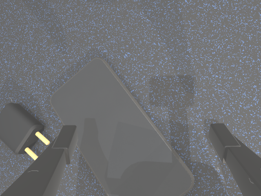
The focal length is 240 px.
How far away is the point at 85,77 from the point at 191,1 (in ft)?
0.404

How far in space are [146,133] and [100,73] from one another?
72 millimetres

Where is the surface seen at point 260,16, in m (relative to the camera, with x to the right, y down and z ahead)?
(0.110, -0.069, 0.206)

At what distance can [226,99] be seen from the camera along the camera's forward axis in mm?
202

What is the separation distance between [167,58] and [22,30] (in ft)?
0.558

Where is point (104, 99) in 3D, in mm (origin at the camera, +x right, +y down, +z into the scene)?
(-24, 1, 223)

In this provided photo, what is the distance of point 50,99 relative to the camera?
240 millimetres

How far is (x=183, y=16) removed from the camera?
0.223 metres

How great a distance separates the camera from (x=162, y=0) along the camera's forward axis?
23.2 centimetres

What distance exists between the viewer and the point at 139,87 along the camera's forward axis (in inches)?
8.83

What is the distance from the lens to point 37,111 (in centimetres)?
25.0

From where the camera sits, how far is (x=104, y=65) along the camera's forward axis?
0.749ft

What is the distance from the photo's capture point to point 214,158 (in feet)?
0.650

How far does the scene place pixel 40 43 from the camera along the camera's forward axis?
0.861 feet

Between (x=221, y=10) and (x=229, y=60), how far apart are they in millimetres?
47

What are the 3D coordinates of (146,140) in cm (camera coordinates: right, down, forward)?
(1.4, 3.7, 20.7)
